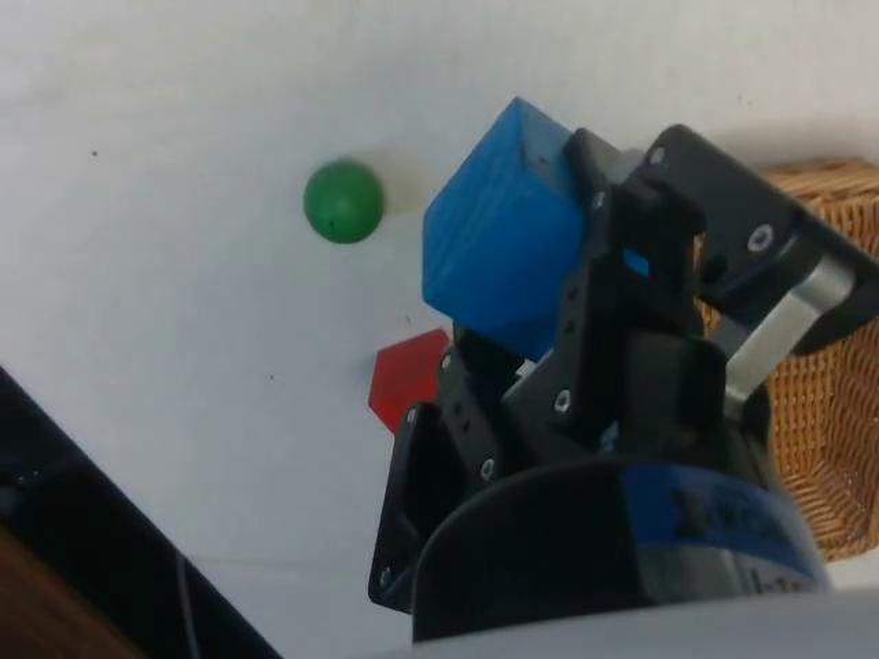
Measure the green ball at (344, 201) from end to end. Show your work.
Physical size: about 4.3 cm
Opposite edges: (344, 159), (344, 242)
Apparent size = 242 - 159 = 83 px
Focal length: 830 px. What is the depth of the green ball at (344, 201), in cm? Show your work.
Distance from the camera = focal length * physical size / apparent size = 830 * 4.3 / 83 = 43.0 cm
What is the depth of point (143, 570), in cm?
86.5
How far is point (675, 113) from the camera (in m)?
0.42
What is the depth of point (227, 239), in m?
0.50
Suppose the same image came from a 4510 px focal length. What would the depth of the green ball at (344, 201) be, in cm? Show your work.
Distance from the camera = focal length * physical size / apparent size = 4510 * 4.3 / 83 = 233.7 cm
